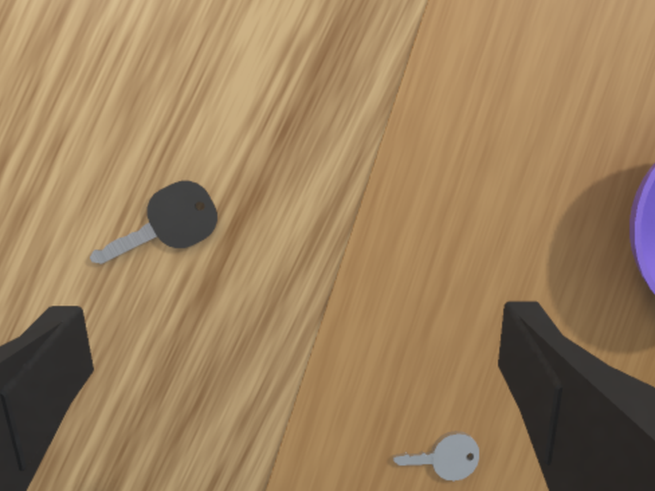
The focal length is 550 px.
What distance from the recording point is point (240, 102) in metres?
0.23

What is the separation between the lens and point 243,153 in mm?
235

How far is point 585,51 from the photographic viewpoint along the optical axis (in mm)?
249

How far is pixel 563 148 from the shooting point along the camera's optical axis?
0.26 meters

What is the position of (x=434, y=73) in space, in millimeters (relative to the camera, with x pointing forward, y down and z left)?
(240, -77, -48)

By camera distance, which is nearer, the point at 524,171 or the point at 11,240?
the point at 11,240

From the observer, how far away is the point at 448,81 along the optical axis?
0.24m

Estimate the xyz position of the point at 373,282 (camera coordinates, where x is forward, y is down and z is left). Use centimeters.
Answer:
(25.1, 1.7, -2.1)

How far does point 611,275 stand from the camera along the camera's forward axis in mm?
269

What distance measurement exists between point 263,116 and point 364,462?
0.550ft

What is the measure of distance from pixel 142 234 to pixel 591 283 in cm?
21.2

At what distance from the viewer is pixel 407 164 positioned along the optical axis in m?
0.24

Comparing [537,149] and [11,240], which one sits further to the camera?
[537,149]

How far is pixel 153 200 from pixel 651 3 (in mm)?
246

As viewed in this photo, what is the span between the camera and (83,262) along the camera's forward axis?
9.16 inches

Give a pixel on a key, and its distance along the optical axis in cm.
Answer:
(169, 220), 23.2 cm

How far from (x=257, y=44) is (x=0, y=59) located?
10.1 centimetres
